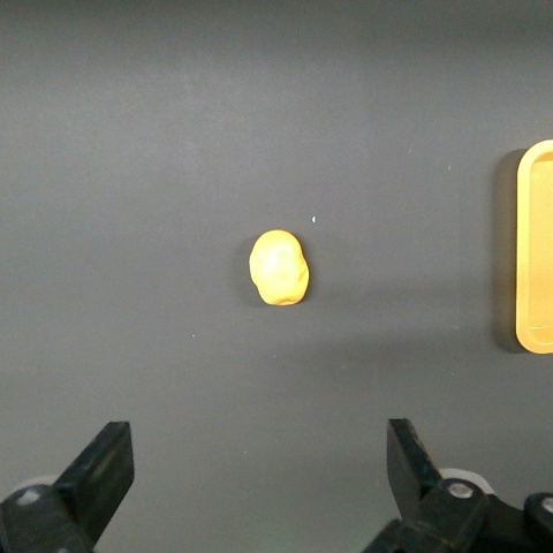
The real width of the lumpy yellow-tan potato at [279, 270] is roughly 6.7 centimetres.
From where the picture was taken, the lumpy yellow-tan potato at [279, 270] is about 52.2 centimetres away.
